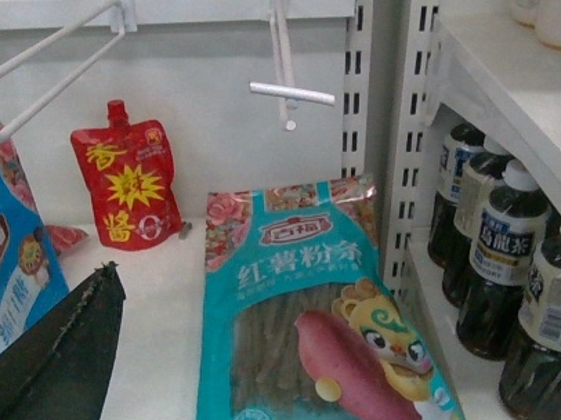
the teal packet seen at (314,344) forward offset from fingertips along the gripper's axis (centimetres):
23.3
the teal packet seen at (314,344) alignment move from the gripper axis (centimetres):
right: 0.7, down: 27.9
